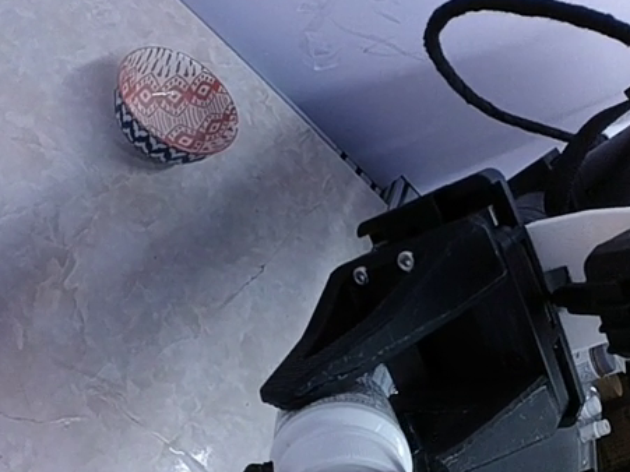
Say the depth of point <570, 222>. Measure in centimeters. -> 14.9 centimeters
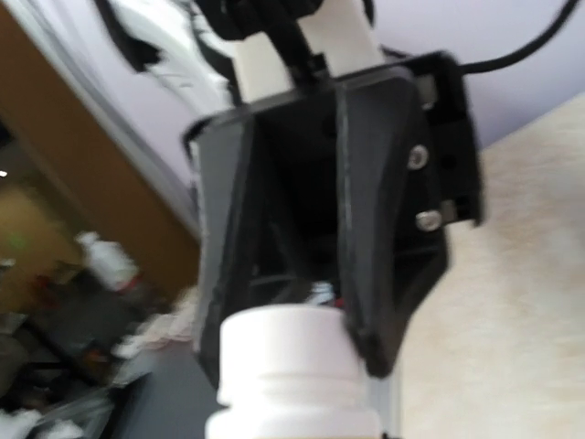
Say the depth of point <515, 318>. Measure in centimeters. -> 34.8 centimeters
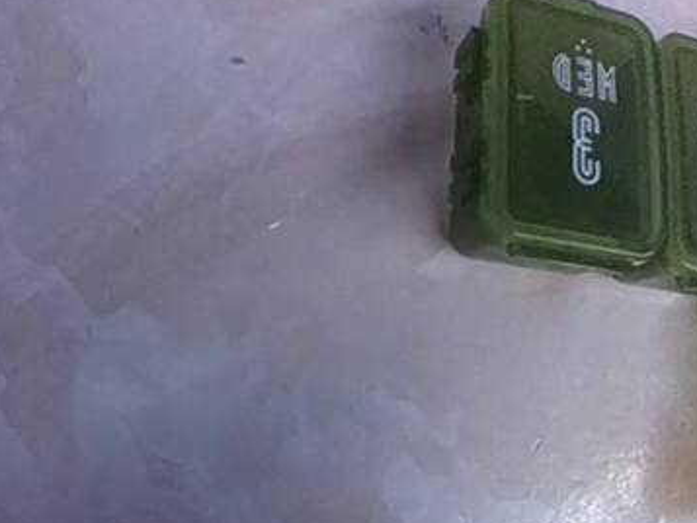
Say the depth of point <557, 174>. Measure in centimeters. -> 9.2 centimeters
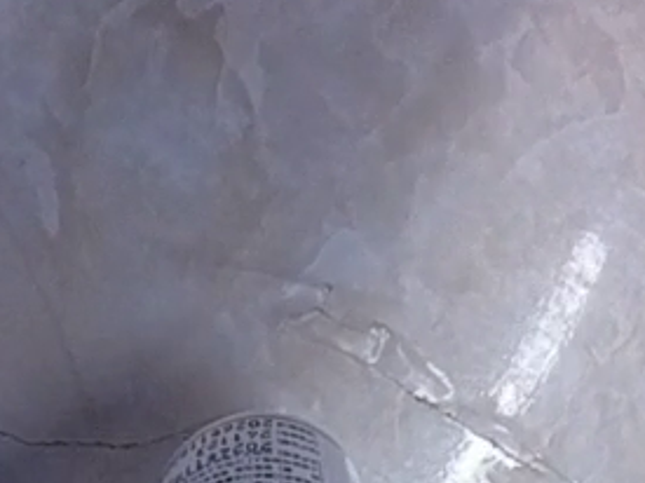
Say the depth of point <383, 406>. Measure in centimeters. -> 17.2 centimeters
